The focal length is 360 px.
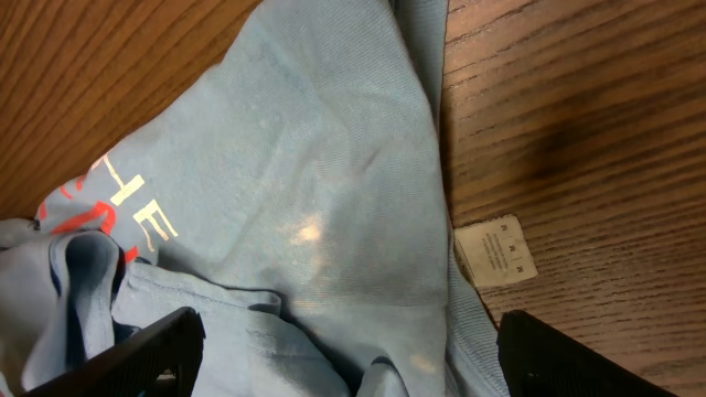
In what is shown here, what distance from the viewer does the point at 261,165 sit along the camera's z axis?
0.533ft

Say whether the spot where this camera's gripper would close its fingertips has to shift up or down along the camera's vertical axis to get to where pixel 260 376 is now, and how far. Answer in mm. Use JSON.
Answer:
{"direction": "down", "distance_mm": 44}

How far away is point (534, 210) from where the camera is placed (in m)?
0.129

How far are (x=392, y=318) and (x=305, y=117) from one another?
0.303ft

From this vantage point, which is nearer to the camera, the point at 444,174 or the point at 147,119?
the point at 444,174

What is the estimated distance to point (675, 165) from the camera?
0.110 m

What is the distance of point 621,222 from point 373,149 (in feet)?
0.294

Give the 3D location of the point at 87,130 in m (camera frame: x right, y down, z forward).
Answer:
(-0.150, -0.038, 0.203)

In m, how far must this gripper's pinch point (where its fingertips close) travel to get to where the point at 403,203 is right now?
0.062

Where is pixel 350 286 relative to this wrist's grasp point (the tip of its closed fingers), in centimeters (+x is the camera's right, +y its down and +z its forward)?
(0.0, 0.5, 6.6)

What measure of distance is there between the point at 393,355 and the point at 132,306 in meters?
0.140

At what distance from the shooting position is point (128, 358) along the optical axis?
6.5 centimetres

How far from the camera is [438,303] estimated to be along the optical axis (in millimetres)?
142

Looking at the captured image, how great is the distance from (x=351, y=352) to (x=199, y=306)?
0.261 ft

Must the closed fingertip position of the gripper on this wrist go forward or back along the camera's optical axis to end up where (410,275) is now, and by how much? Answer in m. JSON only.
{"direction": "forward", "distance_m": 0.051}

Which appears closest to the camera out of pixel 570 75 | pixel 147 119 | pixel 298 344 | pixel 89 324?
pixel 570 75

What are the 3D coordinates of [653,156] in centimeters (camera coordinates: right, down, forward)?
(9.5, -1.3, 11.1)

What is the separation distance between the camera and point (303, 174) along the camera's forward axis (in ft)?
0.513

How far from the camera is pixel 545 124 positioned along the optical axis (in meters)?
0.119

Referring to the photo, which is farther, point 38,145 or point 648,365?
point 38,145

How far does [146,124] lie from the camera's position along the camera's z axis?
18.6 cm

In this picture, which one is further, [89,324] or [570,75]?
[89,324]

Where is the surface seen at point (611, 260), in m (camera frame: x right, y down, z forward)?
(0.092, 0.022, 0.124)

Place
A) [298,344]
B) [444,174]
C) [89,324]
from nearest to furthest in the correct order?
1. [444,174]
2. [298,344]
3. [89,324]

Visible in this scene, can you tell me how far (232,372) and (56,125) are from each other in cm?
17.8

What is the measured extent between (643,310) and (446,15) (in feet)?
0.407

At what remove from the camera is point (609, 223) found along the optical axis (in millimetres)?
121
